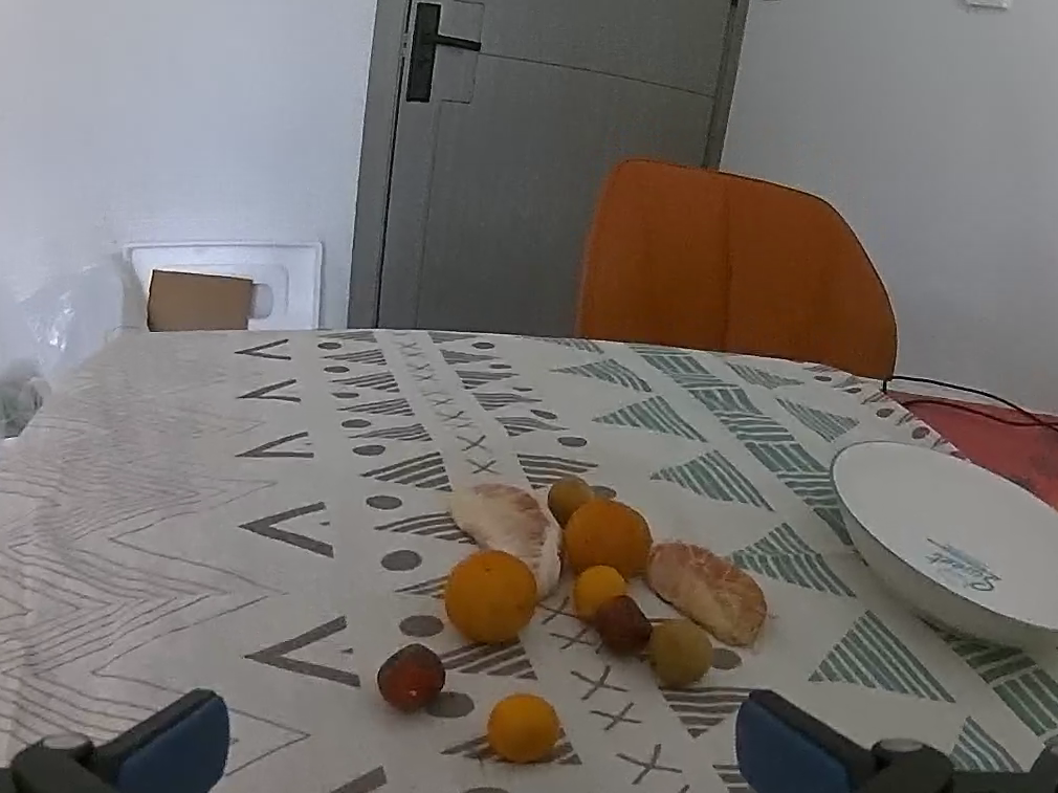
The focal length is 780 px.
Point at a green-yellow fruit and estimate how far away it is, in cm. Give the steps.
Pixel: (680, 651)
Opposite edges: (678, 620), (678, 688)
Size in the image = 688 - 620 = 68 px
True size ~ 2.8 cm
Distance from the camera = focal length * true size / size in the image = 780 * 2.8 / 68 = 32.1 cm
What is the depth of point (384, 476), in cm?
42.8
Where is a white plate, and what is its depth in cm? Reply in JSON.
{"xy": [972, 557], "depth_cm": 43.7}
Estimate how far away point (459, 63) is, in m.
1.562
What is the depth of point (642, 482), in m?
0.462
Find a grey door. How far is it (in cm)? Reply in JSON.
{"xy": [556, 63], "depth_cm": 160.8}
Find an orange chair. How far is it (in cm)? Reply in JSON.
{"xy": [731, 262], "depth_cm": 96.8}
